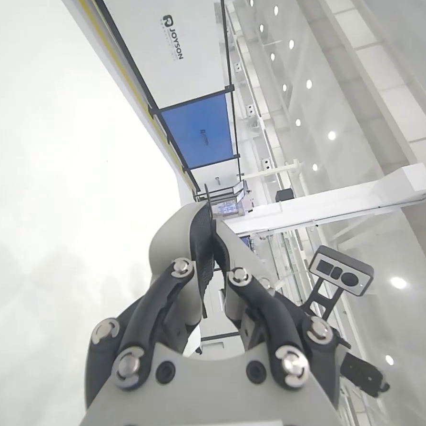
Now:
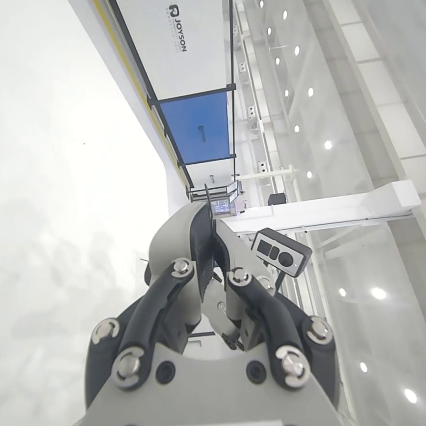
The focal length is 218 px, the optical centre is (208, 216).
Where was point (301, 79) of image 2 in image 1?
[298, 72]
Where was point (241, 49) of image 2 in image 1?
[235, 49]
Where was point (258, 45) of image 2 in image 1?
[252, 43]
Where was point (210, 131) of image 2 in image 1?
[213, 134]
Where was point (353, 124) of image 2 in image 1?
[356, 112]
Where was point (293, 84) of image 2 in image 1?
[290, 78]
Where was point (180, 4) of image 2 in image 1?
[173, 13]
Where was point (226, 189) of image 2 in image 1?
[232, 190]
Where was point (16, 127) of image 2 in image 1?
[50, 152]
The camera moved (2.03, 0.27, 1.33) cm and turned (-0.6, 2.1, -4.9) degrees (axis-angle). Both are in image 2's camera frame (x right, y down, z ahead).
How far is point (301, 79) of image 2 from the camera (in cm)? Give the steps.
In image 1: (298, 72)
Lens distortion: small
With the camera's turn undone = (298, 72) rotated by (0.6, -2.1, 4.9) degrees = (301, 79)
Shift in x = 301 − 301 = 0 px, too small to triangulate
Estimated depth ≈ 447.5 cm
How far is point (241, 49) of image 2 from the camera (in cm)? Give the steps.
In image 1: (235, 49)
Lens distortion: small
With the camera's turn undone = (235, 49) rotated by (0.6, -2.1, 4.9) degrees = (241, 49)
Shift in x = 241 − 241 = 0 px, too small to triangulate
Estimated depth ≈ 550.7 cm
